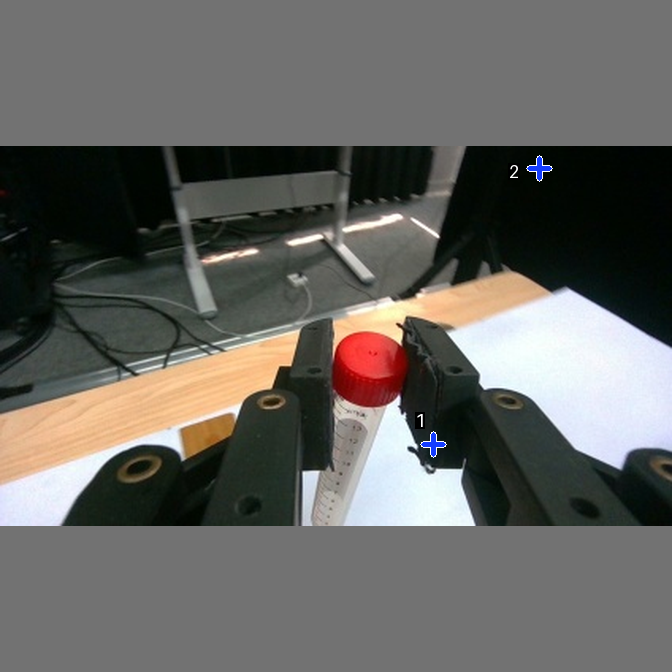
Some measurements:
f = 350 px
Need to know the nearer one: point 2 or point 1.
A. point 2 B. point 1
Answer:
B
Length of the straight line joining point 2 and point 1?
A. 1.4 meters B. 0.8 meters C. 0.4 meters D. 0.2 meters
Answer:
A
